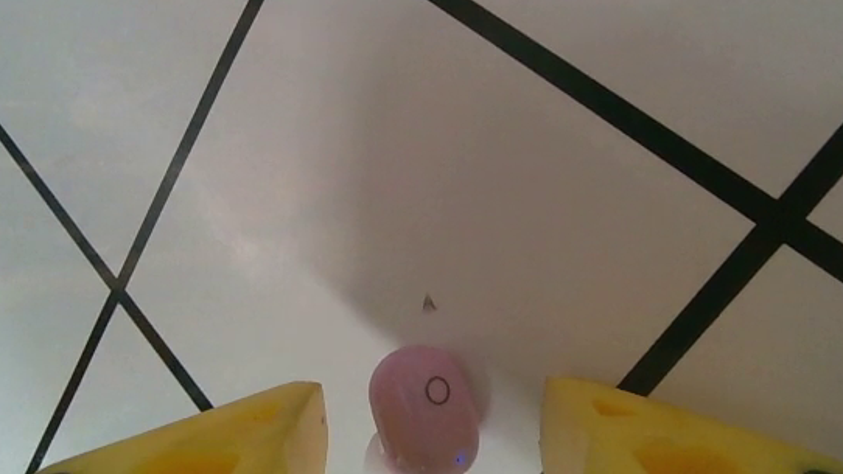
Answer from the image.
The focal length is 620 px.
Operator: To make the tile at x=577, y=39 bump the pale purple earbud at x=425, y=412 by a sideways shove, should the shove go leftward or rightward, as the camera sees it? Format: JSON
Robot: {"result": "leftward"}
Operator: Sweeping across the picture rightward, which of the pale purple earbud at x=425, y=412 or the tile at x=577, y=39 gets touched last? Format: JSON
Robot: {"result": "the tile"}
